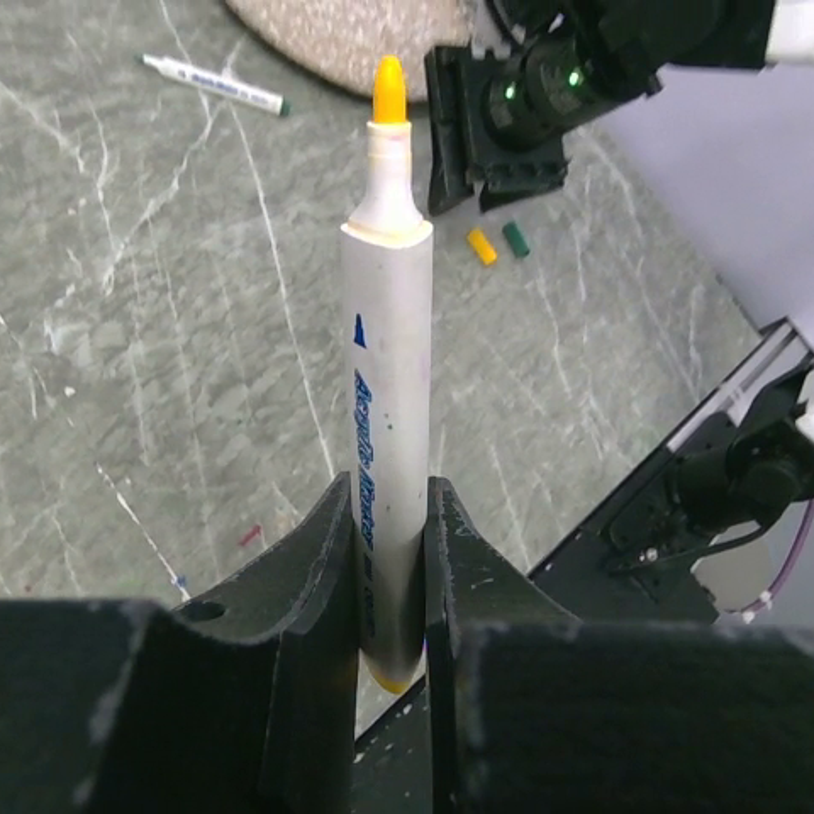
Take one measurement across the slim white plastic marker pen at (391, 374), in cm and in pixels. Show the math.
Physical span ≈ 1.2 cm
Endpoints: (346, 374), (429, 374)
Span in pixels = 429 − 346 = 83 px
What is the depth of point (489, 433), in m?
0.49
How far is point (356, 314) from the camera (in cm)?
9.0
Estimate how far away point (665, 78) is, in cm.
68.4
